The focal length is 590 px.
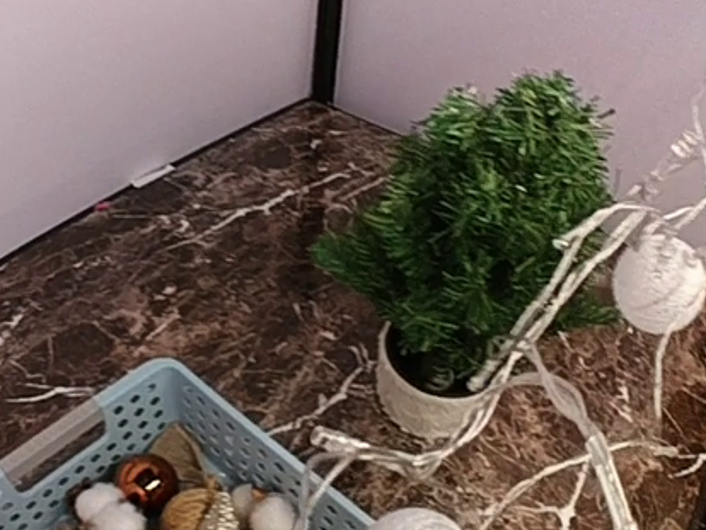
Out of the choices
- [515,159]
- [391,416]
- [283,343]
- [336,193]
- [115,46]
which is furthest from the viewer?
[336,193]

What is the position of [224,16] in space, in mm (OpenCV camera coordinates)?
(-163, -336, 724)

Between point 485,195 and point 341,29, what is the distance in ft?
2.335

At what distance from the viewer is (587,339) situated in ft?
1.909

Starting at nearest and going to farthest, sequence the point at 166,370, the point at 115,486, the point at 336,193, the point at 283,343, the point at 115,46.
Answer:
the point at 115,486 → the point at 166,370 → the point at 283,343 → the point at 115,46 → the point at 336,193

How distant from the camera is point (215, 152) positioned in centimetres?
76.9

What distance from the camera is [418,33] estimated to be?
2.770 feet

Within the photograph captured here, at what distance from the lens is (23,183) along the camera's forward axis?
57.5 centimetres

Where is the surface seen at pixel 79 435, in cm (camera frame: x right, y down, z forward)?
(-17.9, 11.3, 34.5)

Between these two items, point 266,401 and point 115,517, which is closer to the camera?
point 115,517

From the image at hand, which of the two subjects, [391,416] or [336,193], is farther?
[336,193]

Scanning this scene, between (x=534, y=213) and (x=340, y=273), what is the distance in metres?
0.147

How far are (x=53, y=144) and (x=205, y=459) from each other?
402 millimetres

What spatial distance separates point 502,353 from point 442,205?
0.296 feet

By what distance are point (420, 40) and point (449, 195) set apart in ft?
1.984

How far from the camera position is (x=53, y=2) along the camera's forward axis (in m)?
0.507

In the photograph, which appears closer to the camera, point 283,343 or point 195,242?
point 283,343

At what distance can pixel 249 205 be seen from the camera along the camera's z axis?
681 millimetres

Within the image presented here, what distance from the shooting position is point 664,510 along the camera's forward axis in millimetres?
434

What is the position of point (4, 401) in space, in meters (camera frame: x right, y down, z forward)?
(-0.297, 0.116, 0.429)

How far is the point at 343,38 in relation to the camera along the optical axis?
3.041 feet

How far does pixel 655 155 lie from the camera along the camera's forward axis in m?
0.717

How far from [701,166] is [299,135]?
1.848 feet
